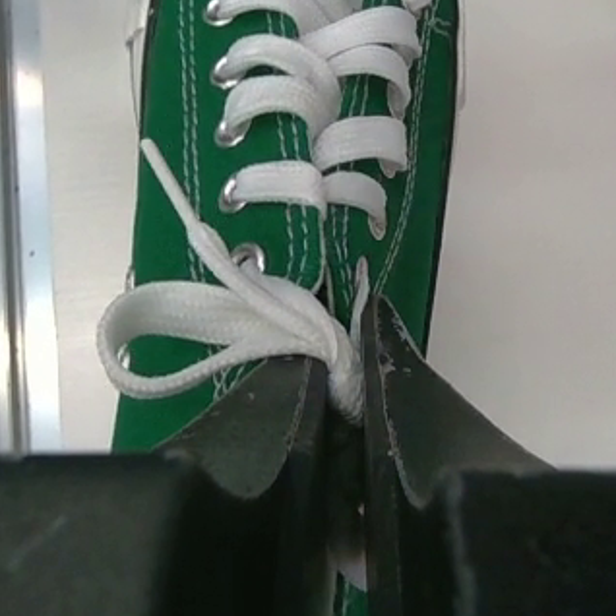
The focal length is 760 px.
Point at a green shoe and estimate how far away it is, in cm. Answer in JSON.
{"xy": [297, 26], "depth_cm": 16.8}
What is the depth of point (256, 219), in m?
0.148
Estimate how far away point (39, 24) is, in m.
0.401
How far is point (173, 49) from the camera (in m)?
0.165
